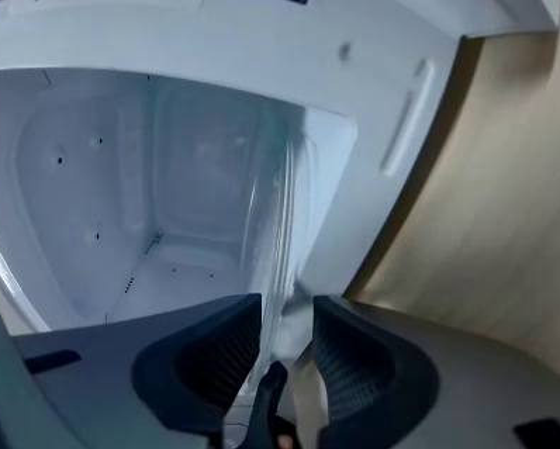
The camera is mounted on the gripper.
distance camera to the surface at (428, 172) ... 8.2 centimeters
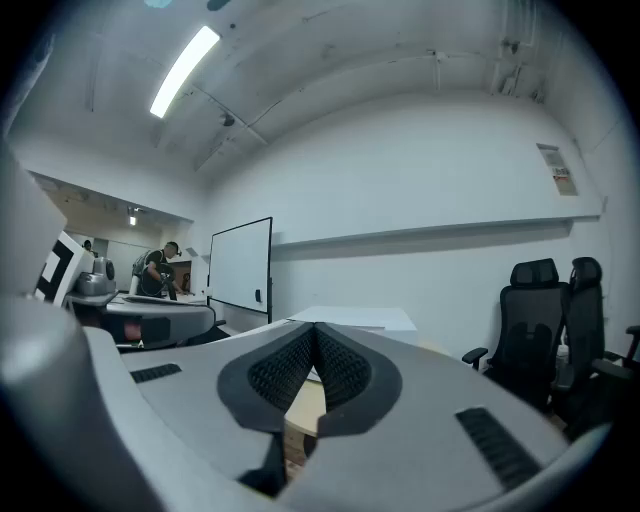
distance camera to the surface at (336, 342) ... 8.0 centimeters
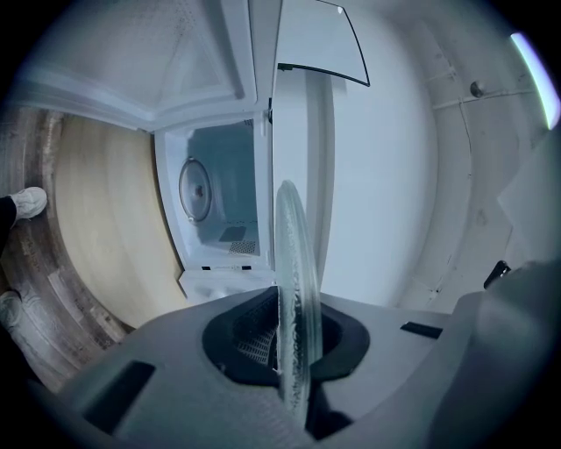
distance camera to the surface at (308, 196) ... 103.7 centimeters
